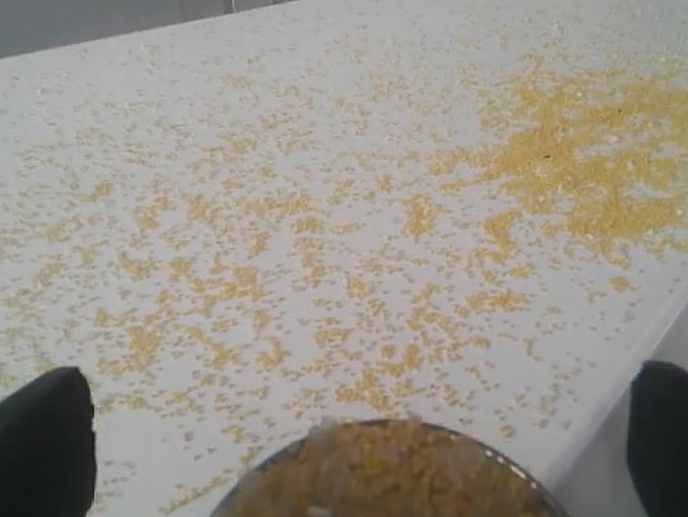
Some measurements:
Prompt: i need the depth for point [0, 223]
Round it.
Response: 30 cm

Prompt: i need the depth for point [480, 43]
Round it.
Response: 41 cm

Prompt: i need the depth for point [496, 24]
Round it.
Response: 43 cm

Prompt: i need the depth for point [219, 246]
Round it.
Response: 29 cm

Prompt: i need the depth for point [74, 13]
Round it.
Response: 80 cm

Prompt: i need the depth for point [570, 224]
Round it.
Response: 29 cm

